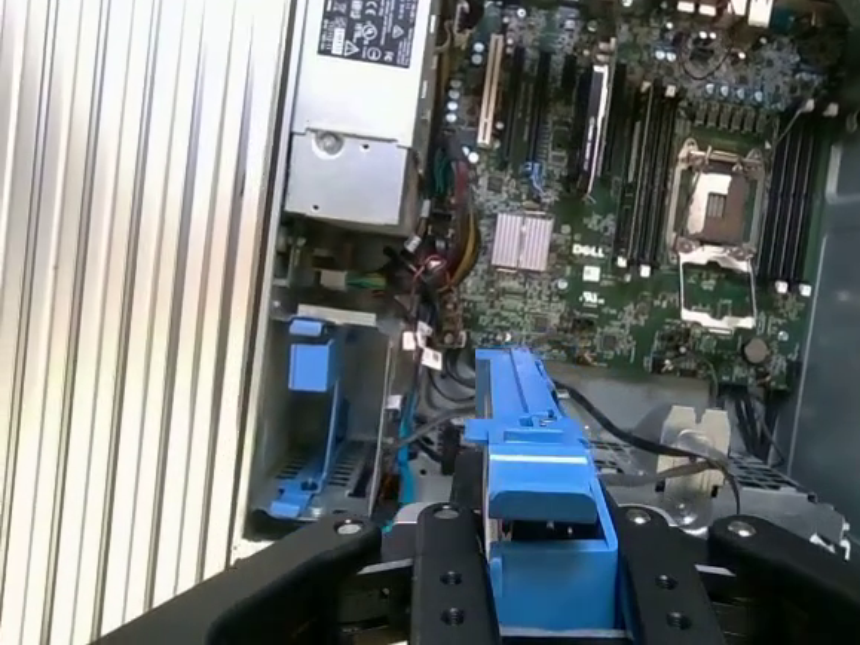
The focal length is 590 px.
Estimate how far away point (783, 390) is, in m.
0.498
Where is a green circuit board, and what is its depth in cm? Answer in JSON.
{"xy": [585, 311], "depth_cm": 48.3}
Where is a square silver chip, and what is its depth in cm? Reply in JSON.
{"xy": [523, 235], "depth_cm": 47.1}
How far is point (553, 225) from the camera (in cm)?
47.8
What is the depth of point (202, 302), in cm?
48.6
